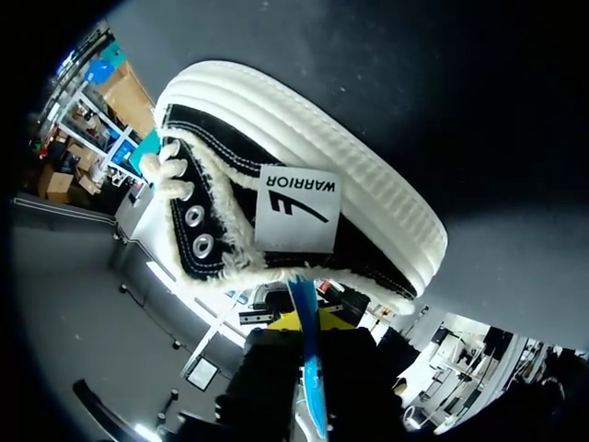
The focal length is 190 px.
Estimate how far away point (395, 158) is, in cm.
7.9
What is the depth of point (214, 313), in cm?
274.9
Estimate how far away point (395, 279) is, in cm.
9.2
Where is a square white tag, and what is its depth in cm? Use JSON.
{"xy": [299, 200], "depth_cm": 8.0}
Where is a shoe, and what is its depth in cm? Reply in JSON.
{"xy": [227, 122], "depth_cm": 8.0}
